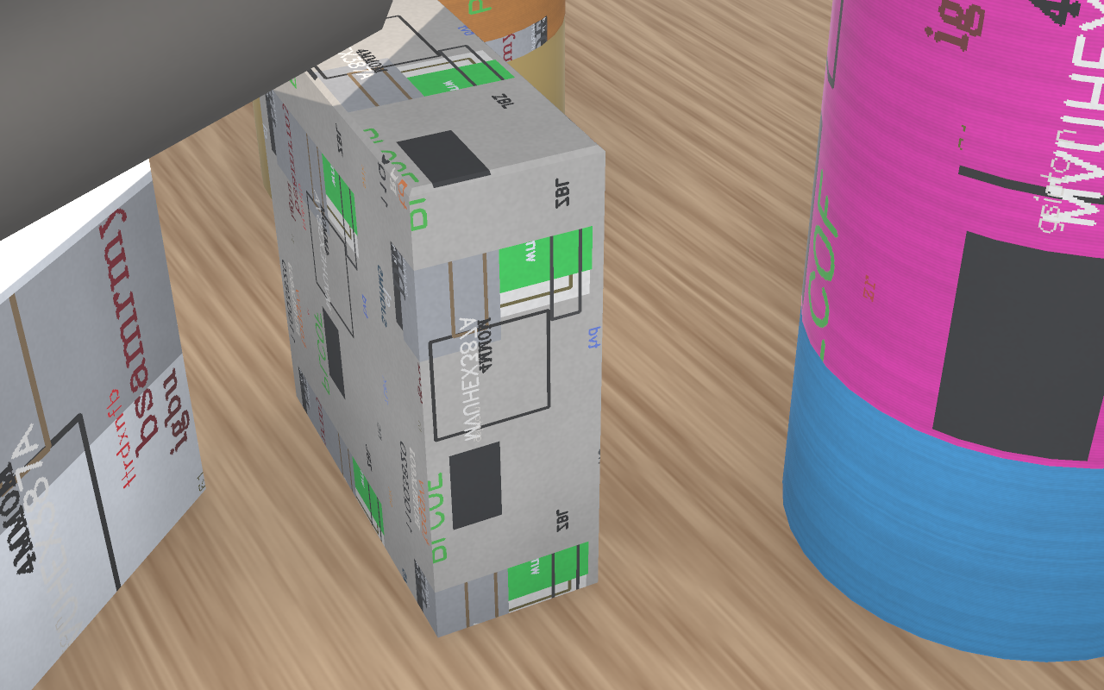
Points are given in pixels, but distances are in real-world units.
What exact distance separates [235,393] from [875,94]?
149 mm

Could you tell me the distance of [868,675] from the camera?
243 millimetres

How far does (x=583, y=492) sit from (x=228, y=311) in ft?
0.381

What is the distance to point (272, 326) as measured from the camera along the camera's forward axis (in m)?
0.325

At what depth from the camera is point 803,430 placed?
0.258 metres

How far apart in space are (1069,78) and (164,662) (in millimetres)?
162

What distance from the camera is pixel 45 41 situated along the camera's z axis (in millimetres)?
114

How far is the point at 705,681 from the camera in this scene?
9.52 inches

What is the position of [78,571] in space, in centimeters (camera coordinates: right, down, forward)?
(-7.6, 3.6, 24.6)

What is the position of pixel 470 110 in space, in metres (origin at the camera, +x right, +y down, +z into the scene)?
(-0.012, -0.034, 0.221)

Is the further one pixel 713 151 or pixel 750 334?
pixel 713 151

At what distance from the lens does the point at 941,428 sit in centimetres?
22.7

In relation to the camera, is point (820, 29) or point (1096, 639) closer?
point (1096, 639)

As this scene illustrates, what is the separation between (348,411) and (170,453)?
3.2 centimetres

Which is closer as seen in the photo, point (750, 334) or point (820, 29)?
point (750, 334)

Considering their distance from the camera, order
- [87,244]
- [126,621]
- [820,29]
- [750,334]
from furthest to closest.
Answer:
[820,29]
[750,334]
[126,621]
[87,244]

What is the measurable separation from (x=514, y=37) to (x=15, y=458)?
0.158 metres

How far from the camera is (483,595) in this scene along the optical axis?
24.8 cm

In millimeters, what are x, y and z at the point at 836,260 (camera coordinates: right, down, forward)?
(43, -13, 233)

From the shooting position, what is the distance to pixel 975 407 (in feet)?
0.727

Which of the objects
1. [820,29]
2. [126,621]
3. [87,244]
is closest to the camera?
[87,244]

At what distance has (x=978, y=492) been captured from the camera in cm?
22.9

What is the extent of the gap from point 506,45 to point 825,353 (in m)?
0.127
